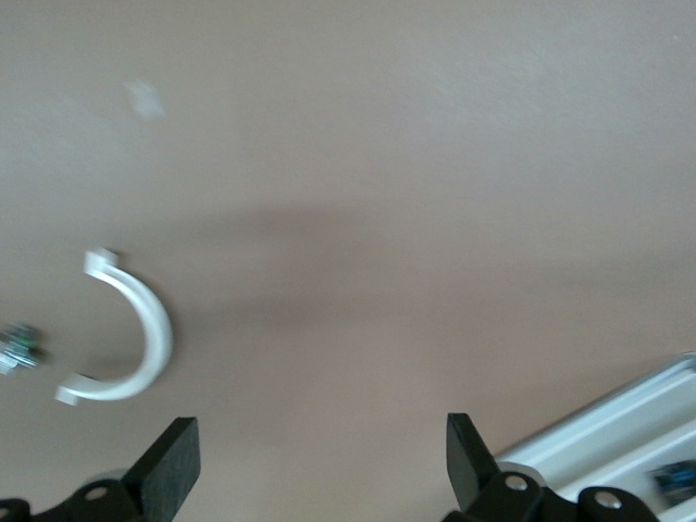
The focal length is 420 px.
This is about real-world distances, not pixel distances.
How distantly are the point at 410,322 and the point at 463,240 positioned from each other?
10.8cm

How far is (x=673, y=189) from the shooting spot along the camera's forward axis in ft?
1.384

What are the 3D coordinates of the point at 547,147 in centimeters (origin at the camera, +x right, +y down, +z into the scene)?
(19.4, -11.7, 41.5)

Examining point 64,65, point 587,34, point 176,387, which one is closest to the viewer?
point 587,34

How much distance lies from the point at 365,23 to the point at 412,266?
0.795 feet

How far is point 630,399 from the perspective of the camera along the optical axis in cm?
47.1

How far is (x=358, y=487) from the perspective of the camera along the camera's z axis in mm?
539

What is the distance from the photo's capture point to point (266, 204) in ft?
1.451

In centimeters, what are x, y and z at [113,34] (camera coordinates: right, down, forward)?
(-22.9, -22.3, 40.2)

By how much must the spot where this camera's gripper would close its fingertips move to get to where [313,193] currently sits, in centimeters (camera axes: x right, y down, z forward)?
(-2.9, -13.8, 27.3)

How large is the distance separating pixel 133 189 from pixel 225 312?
16.4cm

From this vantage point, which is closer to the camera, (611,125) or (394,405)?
(611,125)

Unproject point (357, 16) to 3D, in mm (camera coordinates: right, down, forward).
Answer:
(5, -232, 390)

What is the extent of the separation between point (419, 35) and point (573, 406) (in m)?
0.445

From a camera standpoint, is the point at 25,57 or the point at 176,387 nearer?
the point at 25,57

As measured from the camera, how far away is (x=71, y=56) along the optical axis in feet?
1.341

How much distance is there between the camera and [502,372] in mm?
487

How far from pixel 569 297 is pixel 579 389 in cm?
11.9

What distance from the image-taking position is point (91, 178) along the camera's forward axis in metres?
0.441

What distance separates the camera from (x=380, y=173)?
42.9 cm

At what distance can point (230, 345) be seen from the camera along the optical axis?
1.606ft

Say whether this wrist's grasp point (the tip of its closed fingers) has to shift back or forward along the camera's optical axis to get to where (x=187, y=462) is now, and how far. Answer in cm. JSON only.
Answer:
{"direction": "back", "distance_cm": 2.4}

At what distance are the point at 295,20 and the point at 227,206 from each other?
0.192 meters

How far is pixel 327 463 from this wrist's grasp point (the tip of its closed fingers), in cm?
41.2

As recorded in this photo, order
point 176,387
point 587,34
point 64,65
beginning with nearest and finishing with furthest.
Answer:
point 587,34, point 64,65, point 176,387

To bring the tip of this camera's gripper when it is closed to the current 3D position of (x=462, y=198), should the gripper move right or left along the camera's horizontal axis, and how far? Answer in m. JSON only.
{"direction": "right", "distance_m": 0.125}
